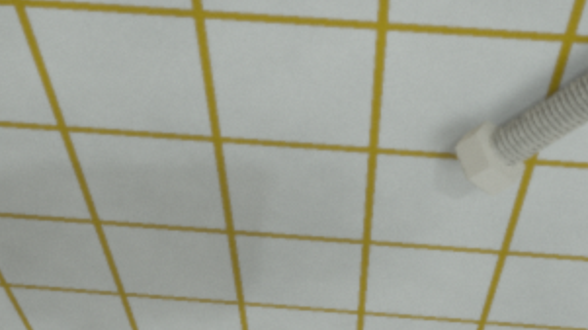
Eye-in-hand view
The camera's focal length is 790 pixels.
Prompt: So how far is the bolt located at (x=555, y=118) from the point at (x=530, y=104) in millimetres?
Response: Approximately 11 mm.

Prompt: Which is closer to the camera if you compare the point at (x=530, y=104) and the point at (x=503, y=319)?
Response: The point at (x=530, y=104).

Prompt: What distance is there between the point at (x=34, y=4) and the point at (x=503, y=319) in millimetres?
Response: Estimated: 141 mm.

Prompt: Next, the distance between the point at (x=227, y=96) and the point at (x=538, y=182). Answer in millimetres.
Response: Approximately 69 mm.

